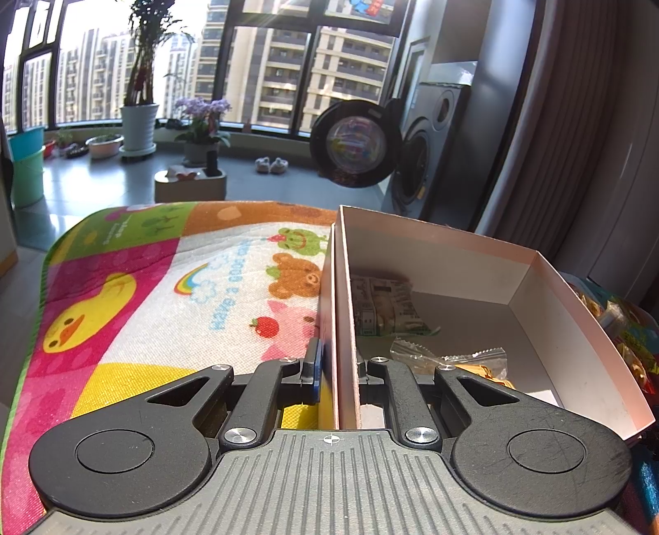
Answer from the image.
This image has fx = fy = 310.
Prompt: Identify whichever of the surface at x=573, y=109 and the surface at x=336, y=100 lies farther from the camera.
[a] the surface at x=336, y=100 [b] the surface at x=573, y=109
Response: a

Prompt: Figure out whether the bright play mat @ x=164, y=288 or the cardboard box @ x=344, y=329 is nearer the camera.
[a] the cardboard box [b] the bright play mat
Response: a

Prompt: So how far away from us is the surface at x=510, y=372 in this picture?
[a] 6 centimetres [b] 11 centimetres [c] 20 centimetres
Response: c

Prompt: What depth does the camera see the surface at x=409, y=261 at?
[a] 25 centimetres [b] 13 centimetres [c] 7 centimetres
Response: a

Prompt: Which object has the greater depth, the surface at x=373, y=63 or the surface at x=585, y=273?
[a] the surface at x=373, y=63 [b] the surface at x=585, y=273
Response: a

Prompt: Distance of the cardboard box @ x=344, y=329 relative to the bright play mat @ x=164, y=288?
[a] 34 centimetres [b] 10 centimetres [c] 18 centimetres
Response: c

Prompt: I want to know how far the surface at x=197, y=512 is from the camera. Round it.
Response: 4 centimetres

